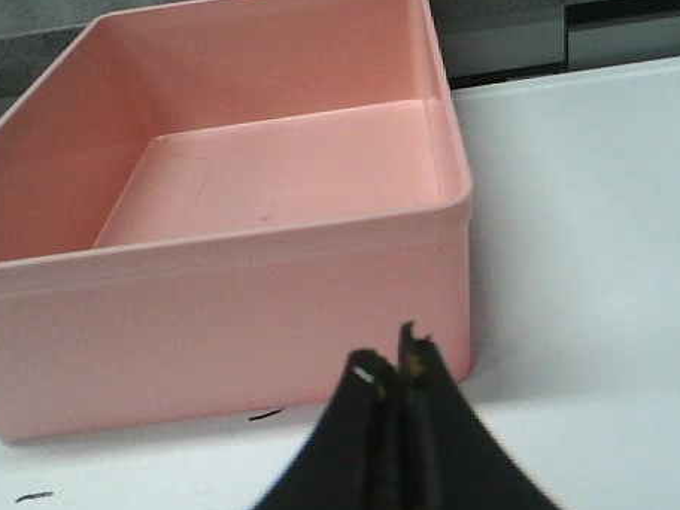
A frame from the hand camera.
Depth reading at the spot at (267,166) (mm)? Answer: approx. 518 mm
Is it the case that the spot at (269,121) is closer to the camera than the spot at (15,388)? (Y/N) Answer: N
Along the viewing direction, how far away is the spot at (115,440) (mm)? Answer: approx. 342 mm
Find the depth of the spot at (124,349). Answer in mm. Answer: approx. 311 mm
how far the spot at (267,166) from the spot at (124,349)
Answer in mm. Answer: approx. 234 mm
